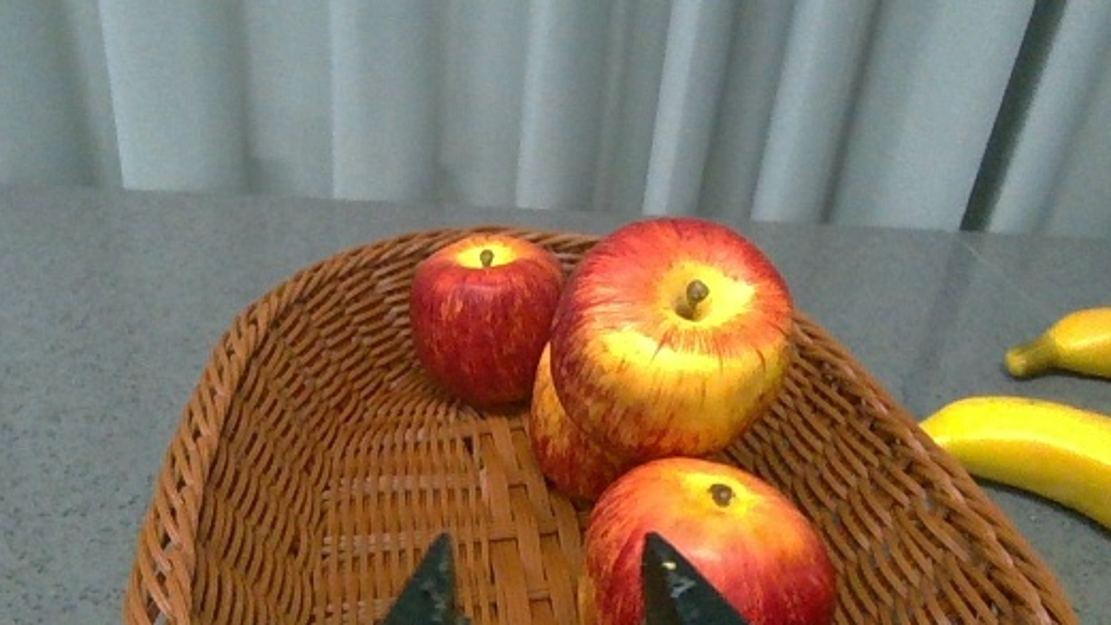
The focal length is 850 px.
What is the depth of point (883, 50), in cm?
61.6
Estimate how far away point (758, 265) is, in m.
0.250
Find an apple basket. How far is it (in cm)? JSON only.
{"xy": [316, 466], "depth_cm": 33.1}
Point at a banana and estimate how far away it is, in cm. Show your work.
Pixel: (1069, 455)
Endpoints: (1027, 489), (1063, 407)
Size in the image = √((1063 - 1027)² + (489 - 407)²) = 90 px
Actual size ≈ 3.8 cm
Depth = focal length · actual size / size in the image = 850 · 3.8 / 90 = 35.9 cm
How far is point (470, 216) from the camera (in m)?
0.644
